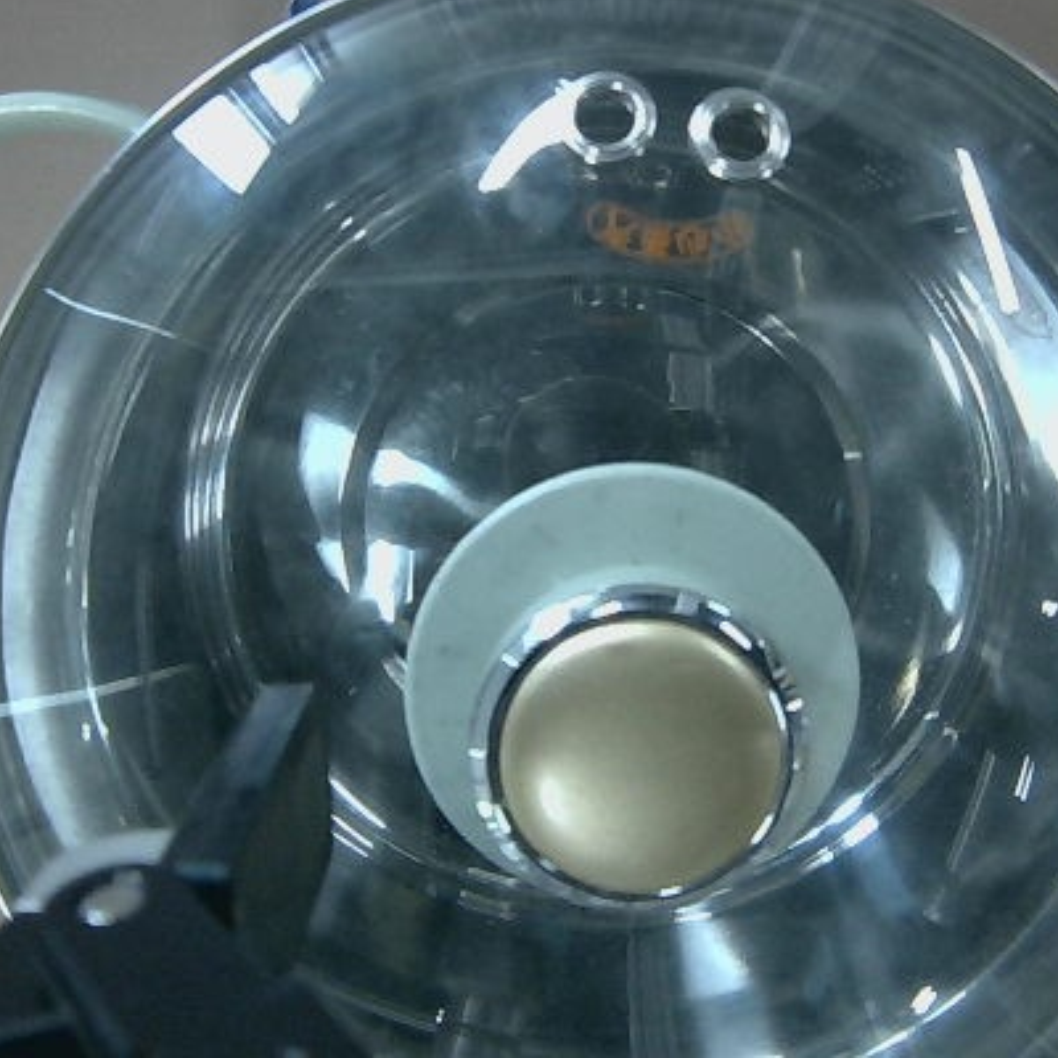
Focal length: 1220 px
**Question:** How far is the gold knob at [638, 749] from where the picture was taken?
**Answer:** Approximately 5.8 inches.

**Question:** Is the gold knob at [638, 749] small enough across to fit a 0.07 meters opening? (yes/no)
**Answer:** yes

